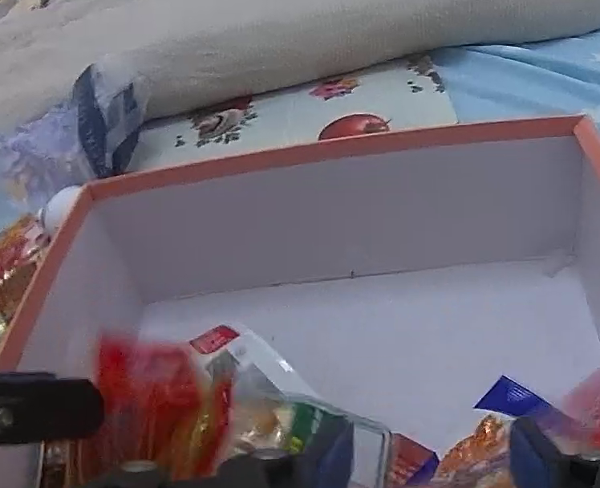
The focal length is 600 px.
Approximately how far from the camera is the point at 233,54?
63.6 centimetres

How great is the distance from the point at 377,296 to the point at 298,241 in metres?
0.066

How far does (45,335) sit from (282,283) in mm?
180

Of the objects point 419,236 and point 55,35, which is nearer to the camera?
point 419,236

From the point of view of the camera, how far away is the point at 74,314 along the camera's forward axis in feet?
1.194

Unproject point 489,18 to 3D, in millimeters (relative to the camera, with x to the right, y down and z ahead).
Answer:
(203, -260, 615)

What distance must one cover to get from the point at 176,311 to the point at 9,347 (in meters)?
0.166

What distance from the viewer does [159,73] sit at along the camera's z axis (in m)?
0.643

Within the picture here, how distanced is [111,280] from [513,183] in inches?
11.17

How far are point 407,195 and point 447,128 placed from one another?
5.3 cm

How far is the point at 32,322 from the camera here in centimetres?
32.0

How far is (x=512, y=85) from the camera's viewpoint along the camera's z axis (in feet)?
1.848

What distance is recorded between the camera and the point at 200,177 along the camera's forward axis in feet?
1.254

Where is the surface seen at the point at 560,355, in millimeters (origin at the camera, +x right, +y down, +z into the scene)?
(159, 68, 336)

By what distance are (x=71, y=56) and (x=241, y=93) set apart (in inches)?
9.97

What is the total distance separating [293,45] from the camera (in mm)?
630

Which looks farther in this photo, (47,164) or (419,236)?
(47,164)

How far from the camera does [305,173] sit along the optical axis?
372 millimetres

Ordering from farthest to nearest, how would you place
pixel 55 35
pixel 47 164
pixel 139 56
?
1. pixel 55 35
2. pixel 139 56
3. pixel 47 164

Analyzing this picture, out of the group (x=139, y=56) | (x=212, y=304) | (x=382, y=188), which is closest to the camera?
(x=382, y=188)

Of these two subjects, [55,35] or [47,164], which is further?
[55,35]

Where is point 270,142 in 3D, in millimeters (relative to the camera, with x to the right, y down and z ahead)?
(-31, -99, 581)

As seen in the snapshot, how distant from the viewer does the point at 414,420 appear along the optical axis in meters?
0.333
